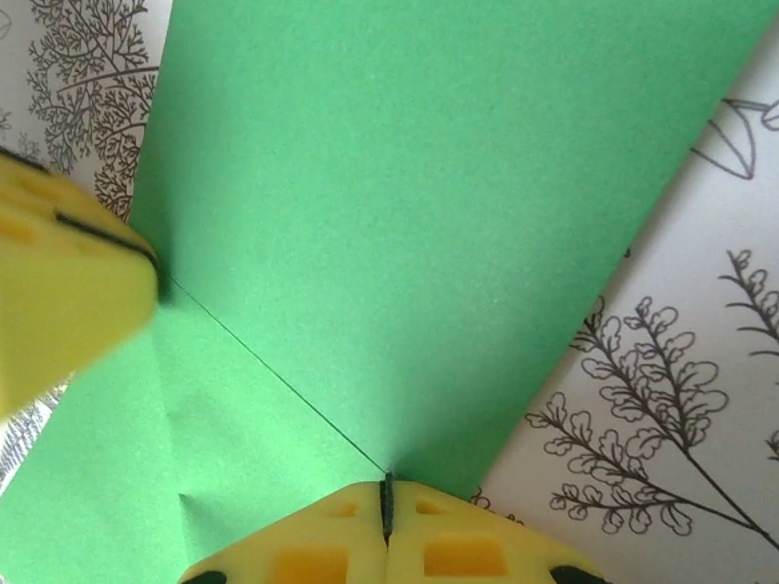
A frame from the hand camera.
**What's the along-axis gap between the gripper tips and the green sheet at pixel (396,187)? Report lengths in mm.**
Around 14 mm to go.

